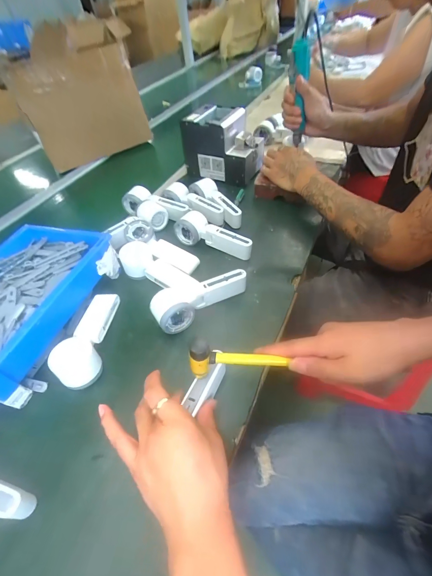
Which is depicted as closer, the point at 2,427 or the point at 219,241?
the point at 2,427

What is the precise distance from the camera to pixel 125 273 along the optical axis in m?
0.536

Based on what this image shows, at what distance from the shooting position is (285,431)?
1.455ft

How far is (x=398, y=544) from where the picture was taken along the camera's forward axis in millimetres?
341

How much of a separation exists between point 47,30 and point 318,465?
1.145 meters

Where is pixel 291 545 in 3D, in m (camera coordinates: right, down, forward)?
(0.111, 0.378, 0.406)

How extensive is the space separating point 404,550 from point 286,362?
0.270 meters

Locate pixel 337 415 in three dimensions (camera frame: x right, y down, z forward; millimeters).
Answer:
(194, 203, 441)

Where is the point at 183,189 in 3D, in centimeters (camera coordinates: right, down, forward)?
(-7.7, -23.7, 66.3)

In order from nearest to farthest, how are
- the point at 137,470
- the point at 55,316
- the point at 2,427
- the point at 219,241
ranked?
1. the point at 137,470
2. the point at 2,427
3. the point at 55,316
4. the point at 219,241

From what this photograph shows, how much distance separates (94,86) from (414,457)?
3.851ft

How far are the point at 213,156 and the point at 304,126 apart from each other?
0.234m

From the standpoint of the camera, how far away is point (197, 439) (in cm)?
26.1

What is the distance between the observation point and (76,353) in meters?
0.395

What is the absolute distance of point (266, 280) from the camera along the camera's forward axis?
0.501 m

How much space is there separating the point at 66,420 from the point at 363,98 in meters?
1.312

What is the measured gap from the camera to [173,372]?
0.411 metres

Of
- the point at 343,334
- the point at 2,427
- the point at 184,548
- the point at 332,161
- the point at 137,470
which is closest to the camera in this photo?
the point at 184,548

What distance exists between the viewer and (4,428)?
0.378 meters

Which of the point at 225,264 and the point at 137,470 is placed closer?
the point at 137,470

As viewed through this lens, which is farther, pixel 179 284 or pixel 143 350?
pixel 179 284

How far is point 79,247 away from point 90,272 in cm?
5.8

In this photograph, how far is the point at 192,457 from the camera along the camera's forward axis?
0.250 metres
